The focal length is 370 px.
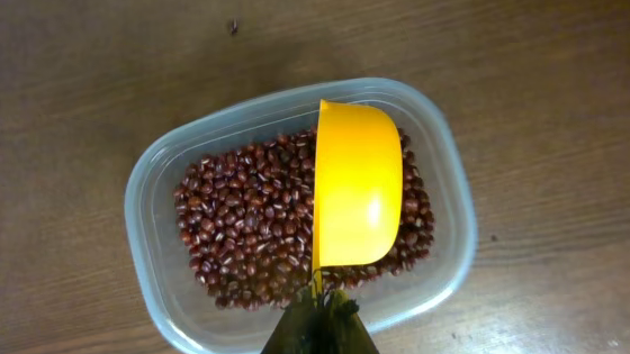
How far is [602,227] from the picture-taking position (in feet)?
0.792

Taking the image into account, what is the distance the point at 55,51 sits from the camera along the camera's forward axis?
0.842ft

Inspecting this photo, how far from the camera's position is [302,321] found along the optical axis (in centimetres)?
7.4

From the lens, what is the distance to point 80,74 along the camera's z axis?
0.255 meters

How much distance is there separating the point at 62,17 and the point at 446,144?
273mm

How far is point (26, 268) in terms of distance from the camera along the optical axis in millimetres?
247

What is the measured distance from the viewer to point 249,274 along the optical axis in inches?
8.06

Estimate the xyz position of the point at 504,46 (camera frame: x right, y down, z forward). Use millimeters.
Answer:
(134, -92, 251)

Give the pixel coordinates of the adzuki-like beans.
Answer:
(239, 224)

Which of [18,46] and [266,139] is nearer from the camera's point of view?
[266,139]

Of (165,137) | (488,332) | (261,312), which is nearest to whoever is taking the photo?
(165,137)

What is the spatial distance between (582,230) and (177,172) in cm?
26.1

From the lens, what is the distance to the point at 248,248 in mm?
205

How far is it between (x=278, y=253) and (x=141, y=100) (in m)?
0.146

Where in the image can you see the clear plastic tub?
(137, 206)

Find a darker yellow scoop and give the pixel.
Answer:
(356, 184)

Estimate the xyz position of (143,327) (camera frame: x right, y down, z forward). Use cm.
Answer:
(-11.3, 9.9, 24.4)

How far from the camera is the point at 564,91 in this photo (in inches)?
9.76

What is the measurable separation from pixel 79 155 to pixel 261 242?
5.83 inches

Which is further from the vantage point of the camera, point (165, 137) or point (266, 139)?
point (266, 139)
